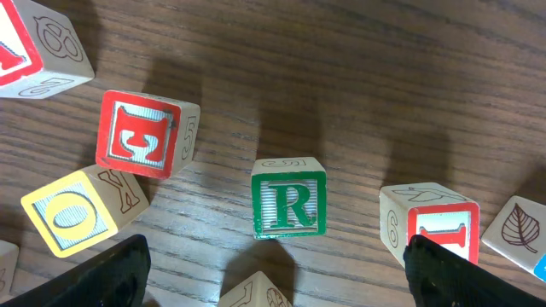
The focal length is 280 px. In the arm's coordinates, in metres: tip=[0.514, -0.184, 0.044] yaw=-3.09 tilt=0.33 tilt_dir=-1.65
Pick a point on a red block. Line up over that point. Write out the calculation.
Red block: pixel (141, 134)
Spot straight below the gripper: (270, 230)
Gap right in the image ≈ -0.050 m
Gap up in the image ≈ 0.040 m
Image right, in the arm's axes = (cos(yaw), sin(yaw)) = (cos(-3.09), sin(-3.09)) = (-0.999, -0.052)
Image up, in the arm's axes = (-sin(yaw), cos(yaw)) = (0.052, -0.999)
Move = gap right × image right + gap up × image up = -0.050 × (-0.999, -0.052) + 0.040 × (0.052, -0.999) = (0.052, -0.037) m
Goal = tip + move = (0.514, -0.184) + (0.052, -0.037) = (0.566, -0.221) m
Length of the move = √(0.052² + (-0.037)²) = 0.064 m
Lined up before the move (within 0.02 m)? 0.064 ≥ 0.02, so no
